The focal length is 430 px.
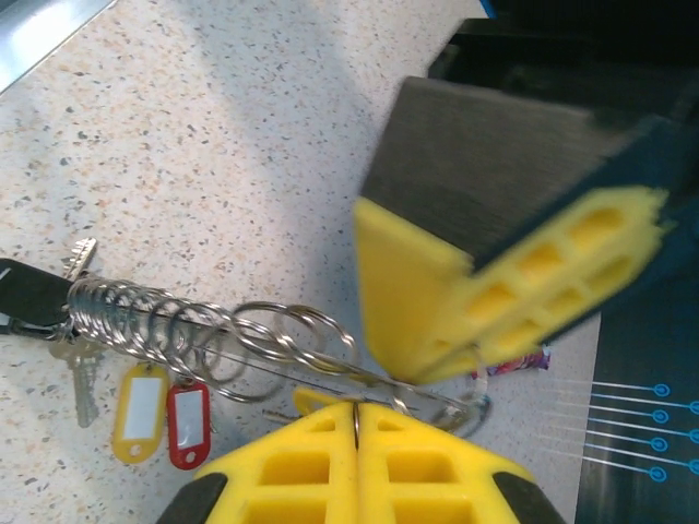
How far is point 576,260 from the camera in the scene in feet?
0.27

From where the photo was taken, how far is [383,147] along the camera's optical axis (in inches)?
3.83

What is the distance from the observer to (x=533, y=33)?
0.290 ft

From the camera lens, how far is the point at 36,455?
0.18 m

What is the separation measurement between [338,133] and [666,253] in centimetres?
26.7

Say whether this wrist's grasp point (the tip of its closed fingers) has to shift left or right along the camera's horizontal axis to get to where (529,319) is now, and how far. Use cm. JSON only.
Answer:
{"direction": "right", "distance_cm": 3.9}

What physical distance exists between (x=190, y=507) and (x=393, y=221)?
0.194ft

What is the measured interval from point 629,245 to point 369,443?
0.211 feet

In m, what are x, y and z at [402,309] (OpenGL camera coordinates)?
(0.010, -0.009, -0.087)

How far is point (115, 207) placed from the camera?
21.6 centimetres

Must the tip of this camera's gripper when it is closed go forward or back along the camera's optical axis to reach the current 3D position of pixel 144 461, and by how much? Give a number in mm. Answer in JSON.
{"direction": "forward", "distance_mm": 121}

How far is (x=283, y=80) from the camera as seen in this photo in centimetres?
29.7

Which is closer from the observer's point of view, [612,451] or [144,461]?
[144,461]

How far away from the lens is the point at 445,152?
0.277 feet

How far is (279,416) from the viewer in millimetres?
264

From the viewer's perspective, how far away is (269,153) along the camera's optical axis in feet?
0.93

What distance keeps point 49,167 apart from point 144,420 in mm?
130

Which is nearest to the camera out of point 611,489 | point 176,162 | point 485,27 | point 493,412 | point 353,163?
point 485,27

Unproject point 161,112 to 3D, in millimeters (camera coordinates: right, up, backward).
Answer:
(-106, 85, -236)

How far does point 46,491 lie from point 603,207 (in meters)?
0.24

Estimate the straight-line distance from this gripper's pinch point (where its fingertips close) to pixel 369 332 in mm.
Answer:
21

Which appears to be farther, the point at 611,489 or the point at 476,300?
the point at 611,489

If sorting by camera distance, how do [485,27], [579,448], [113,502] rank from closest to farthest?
1. [485,27]
2. [113,502]
3. [579,448]

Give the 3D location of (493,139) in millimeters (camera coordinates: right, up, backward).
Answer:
(26, 23, -78)

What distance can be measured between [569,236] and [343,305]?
0.794ft

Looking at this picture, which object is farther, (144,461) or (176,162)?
(176,162)

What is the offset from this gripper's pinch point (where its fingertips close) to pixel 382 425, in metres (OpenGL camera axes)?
(0.005, 0.004, 0.012)
